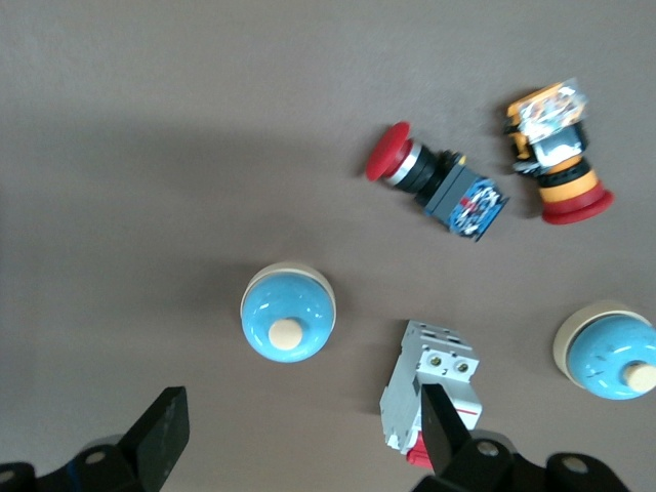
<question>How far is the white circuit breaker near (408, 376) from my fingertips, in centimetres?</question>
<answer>11</answer>
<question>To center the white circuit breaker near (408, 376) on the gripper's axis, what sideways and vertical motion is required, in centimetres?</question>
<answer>6 to the right; 3 down</answer>
